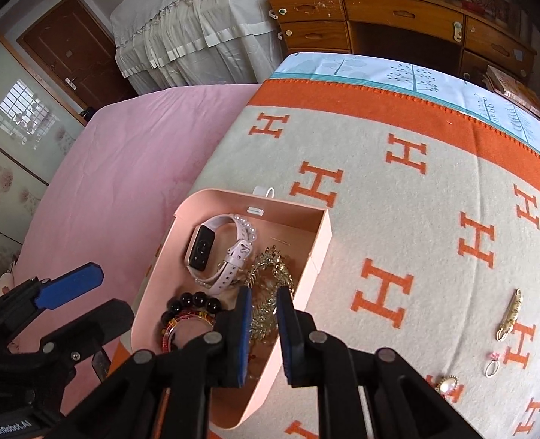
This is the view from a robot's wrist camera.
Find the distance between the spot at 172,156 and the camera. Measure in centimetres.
Approximately 54.0 centimetres.
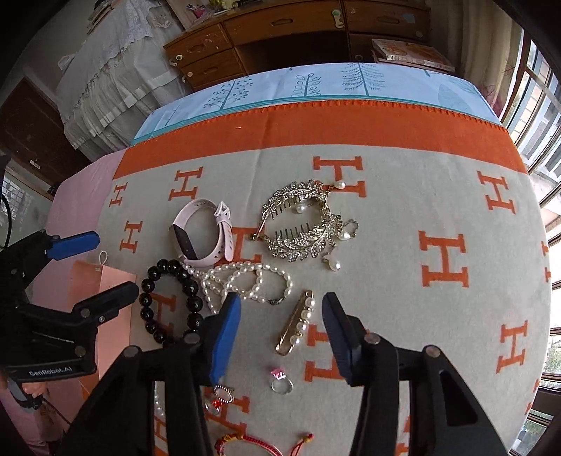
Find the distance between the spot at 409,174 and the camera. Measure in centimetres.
Approximately 16.0 centimetres.
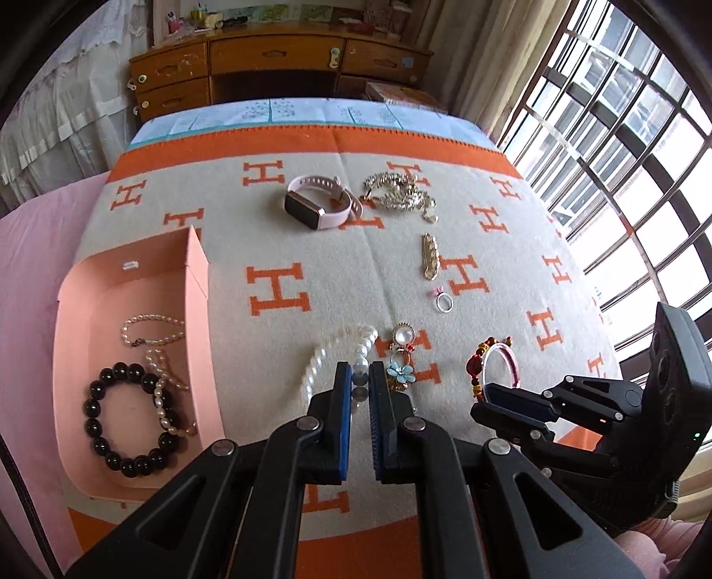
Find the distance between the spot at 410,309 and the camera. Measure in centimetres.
Approximately 22.1 centimetres.
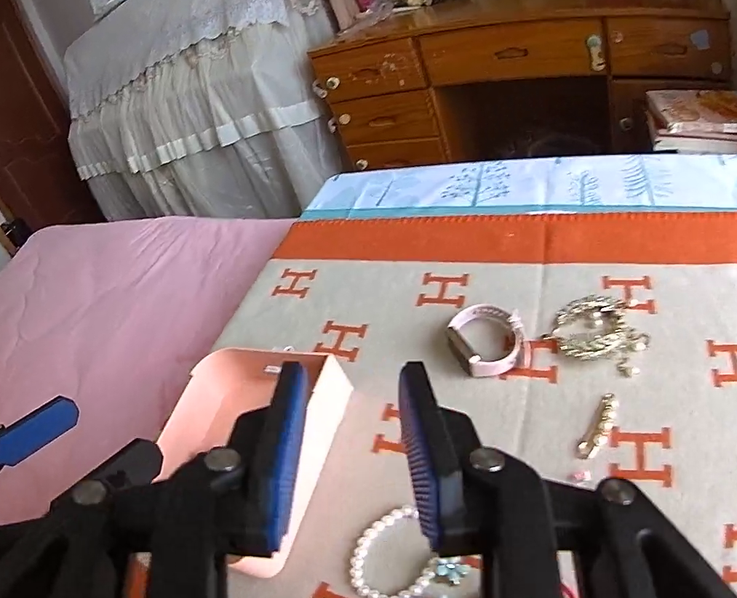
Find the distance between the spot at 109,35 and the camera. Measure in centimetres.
Approximately 149.5 centimetres.
